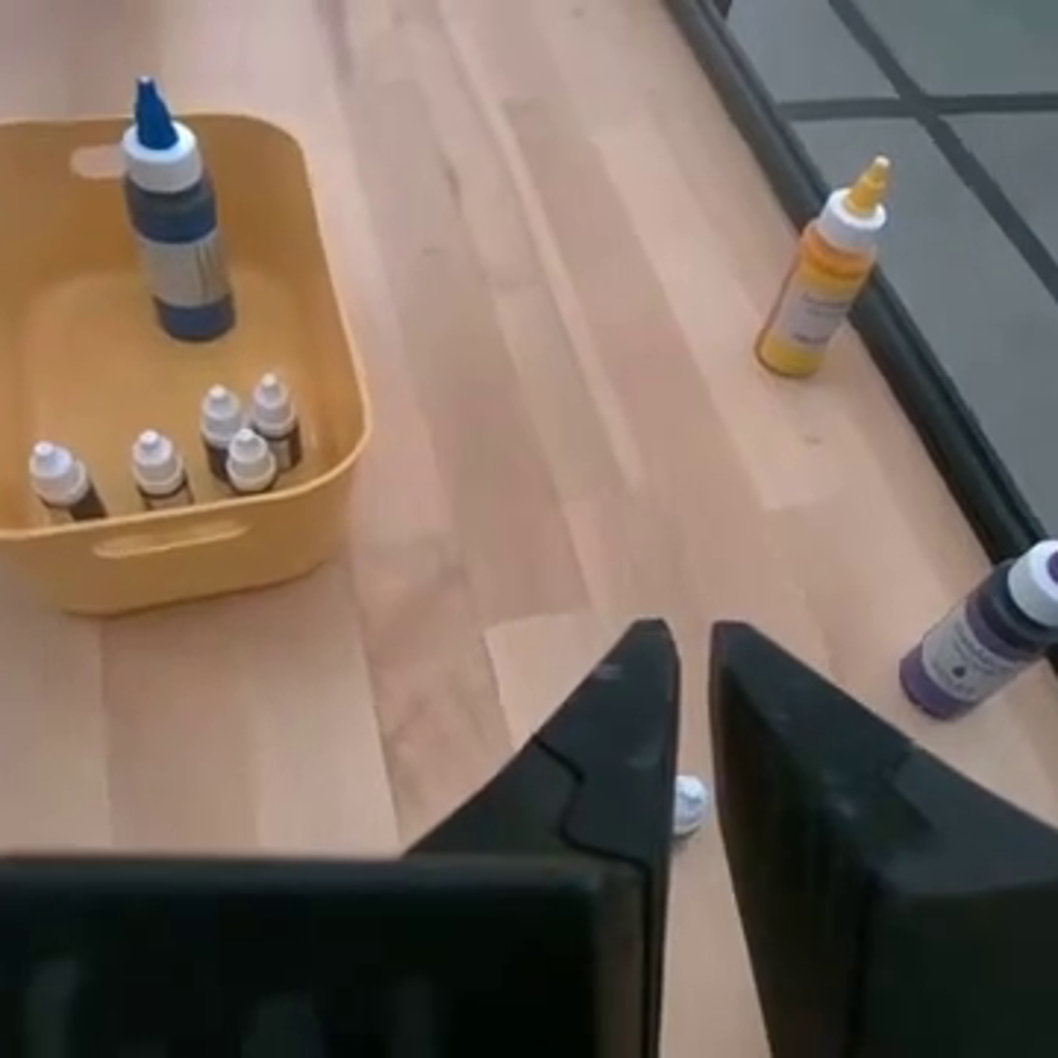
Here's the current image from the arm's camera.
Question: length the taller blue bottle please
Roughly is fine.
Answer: 11 cm

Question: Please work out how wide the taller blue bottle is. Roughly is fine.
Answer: 3 cm

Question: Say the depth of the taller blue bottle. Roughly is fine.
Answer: 38 cm

